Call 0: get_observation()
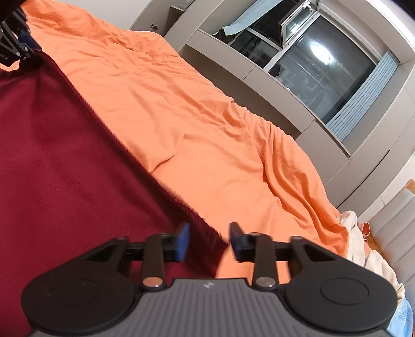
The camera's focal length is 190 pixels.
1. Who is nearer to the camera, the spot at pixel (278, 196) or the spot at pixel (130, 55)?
The spot at pixel (278, 196).
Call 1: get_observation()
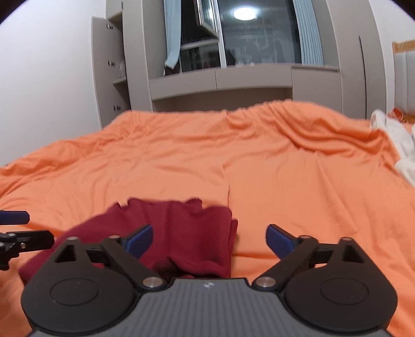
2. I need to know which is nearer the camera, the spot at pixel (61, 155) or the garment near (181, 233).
The garment near (181, 233).
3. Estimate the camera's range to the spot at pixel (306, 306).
0.041 m.
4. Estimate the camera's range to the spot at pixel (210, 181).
0.459 m.
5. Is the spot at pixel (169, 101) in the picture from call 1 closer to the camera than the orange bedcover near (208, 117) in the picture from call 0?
No.
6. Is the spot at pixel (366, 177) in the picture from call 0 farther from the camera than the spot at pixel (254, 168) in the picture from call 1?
Yes.
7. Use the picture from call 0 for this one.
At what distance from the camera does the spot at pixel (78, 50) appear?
0.405 m.
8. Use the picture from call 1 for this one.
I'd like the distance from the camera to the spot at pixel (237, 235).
0.280 m.
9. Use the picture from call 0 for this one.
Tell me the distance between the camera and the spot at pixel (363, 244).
0.578 m.
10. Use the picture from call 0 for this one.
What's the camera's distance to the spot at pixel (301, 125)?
1.428 m.
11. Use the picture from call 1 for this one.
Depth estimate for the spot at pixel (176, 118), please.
1.095 m.
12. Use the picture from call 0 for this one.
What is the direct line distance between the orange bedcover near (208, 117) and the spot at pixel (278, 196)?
0.375 m.
